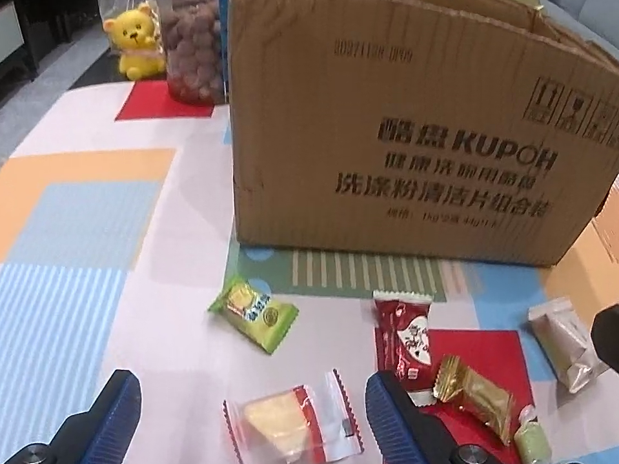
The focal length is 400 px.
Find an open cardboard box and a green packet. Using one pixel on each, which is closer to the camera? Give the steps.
Open cardboard box: pixel (419, 126), depth ≈ 16.0 cm
Green packet: pixel (252, 313), depth ≈ 20.0 cm
Comparison: 16.0 < 20.0
Closer: open cardboard box
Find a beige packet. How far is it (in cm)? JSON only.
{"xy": [564, 345], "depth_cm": 17.4}
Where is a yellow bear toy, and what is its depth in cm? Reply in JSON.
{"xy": [134, 42], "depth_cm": 36.3}
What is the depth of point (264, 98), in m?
0.158
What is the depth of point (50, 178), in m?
0.295
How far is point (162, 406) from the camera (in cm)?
18.3
